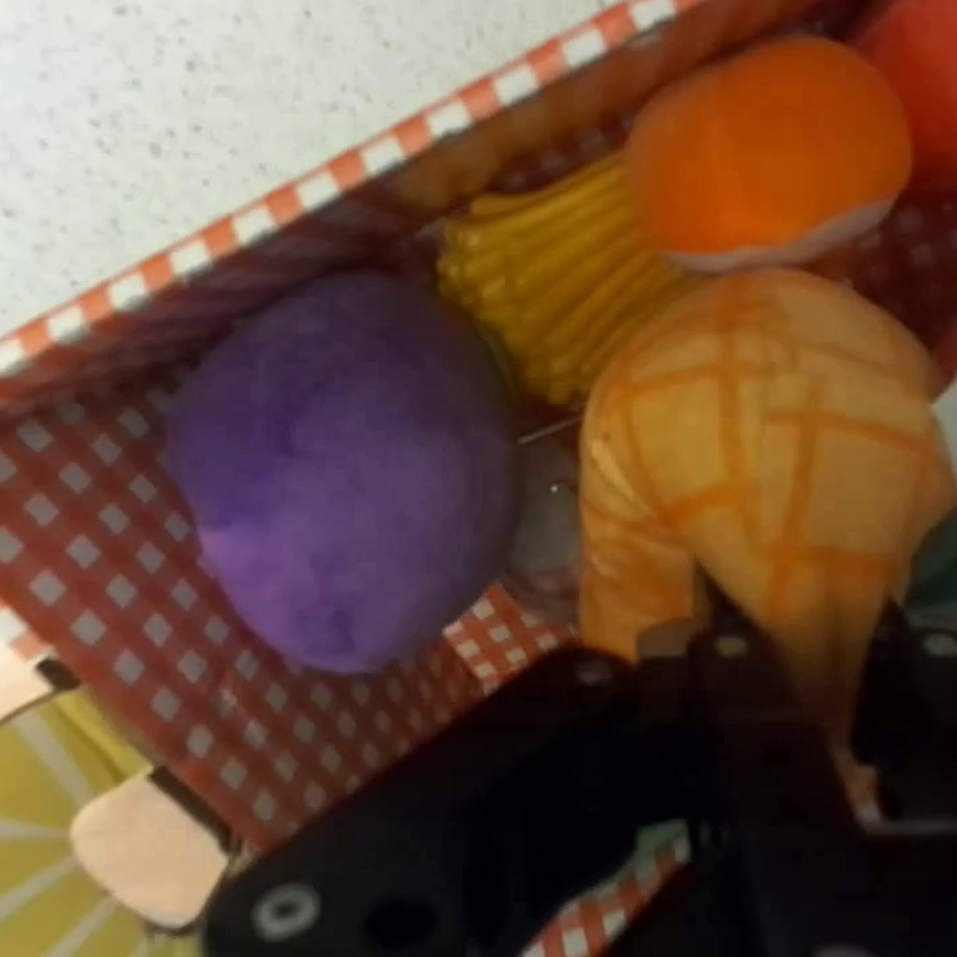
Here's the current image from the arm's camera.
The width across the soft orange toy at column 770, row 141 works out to 4.8 centimeters.
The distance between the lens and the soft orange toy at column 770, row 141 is 16.1 centimeters.
